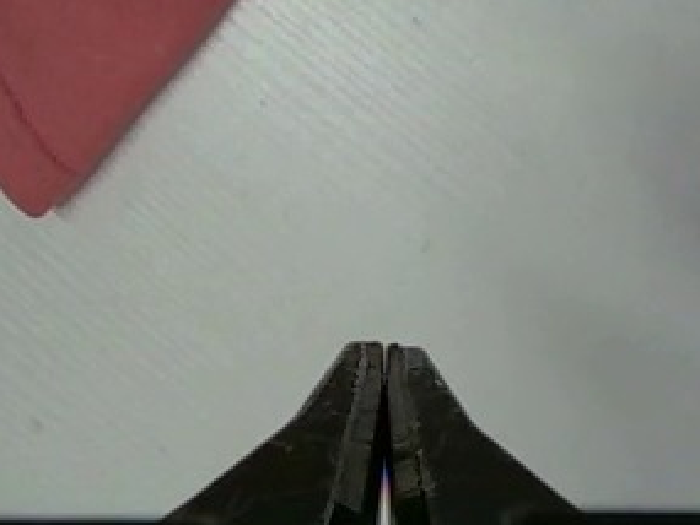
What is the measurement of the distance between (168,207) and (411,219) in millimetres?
66

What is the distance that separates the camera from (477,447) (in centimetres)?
9.9

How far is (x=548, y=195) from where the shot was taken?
23.0 centimetres

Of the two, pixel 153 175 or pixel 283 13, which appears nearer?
pixel 283 13

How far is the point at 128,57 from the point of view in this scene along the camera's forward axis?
242mm

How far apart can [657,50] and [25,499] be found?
0.23m

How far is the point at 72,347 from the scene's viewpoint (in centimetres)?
28.6

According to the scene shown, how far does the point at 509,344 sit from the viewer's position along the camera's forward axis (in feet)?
0.81

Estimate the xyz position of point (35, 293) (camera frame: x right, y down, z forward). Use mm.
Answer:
(-90, 9, 282)

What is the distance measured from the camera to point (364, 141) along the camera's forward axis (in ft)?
0.78

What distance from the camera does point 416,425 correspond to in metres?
0.10

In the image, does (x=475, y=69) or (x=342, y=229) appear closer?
(x=475, y=69)

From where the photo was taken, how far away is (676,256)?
0.23 m

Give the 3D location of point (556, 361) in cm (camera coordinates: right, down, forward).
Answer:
(5.3, 2.5, 24.6)

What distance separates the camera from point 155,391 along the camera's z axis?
11.15 inches

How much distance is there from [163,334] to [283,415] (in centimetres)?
4.1

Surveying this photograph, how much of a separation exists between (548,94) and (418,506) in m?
0.15

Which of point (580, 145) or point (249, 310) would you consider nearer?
point (580, 145)

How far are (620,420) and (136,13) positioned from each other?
159 mm

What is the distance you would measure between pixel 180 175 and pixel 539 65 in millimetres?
97

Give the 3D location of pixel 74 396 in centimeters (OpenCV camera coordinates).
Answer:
(-8.2, 4.0, 29.2)
